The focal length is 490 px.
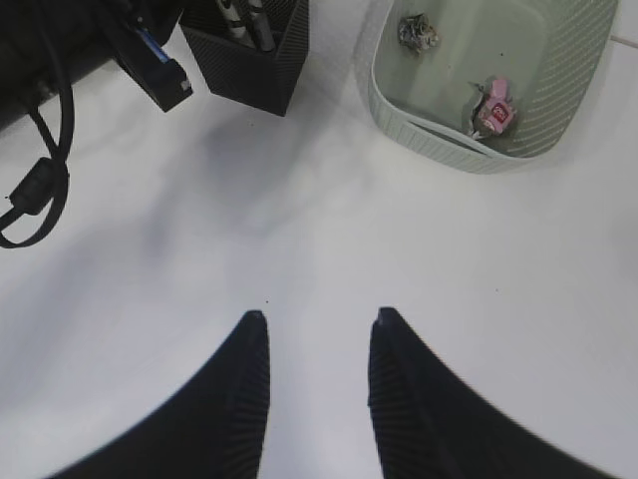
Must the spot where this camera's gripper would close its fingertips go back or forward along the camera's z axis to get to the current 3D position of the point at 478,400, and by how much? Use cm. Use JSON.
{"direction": "back", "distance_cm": 4.1}

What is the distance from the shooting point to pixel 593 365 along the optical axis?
40.7 cm

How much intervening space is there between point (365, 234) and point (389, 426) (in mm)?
328

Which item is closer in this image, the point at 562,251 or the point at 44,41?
the point at 44,41

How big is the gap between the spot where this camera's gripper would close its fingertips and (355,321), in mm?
298

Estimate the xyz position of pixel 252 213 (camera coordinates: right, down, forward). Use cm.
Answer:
(-5.9, -0.6, 42.6)

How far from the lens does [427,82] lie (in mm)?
447

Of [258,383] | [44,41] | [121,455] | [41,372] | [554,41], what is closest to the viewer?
[121,455]

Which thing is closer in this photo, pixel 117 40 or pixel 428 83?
pixel 117 40

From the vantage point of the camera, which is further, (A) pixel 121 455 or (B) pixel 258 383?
(B) pixel 258 383

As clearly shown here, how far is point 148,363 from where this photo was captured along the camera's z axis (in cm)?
40.4

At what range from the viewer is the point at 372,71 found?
0.351 m

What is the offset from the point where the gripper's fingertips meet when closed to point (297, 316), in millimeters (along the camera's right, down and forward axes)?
(-18, 56, 290)

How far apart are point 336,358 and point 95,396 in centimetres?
19.7

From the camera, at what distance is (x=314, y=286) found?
0.416 meters

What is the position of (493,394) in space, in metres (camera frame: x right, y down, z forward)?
(0.141, 0.142, 0.402)

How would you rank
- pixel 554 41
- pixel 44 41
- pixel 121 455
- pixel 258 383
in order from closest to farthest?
pixel 121 455 < pixel 258 383 < pixel 44 41 < pixel 554 41

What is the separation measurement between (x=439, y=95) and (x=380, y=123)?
2.98 inches

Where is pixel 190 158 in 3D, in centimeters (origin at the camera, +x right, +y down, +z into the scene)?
(-11.5, -5.5, 43.4)

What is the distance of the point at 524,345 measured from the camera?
40.9 centimetres

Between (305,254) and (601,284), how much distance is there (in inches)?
9.95

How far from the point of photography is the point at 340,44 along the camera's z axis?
17.92 inches

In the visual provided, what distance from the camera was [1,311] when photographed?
16.11 inches

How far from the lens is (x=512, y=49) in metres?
0.454

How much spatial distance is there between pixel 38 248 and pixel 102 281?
0.062m

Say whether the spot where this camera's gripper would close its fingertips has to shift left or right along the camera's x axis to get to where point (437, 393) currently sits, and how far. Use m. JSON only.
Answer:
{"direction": "right", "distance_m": 0.020}

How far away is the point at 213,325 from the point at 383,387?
1.077ft
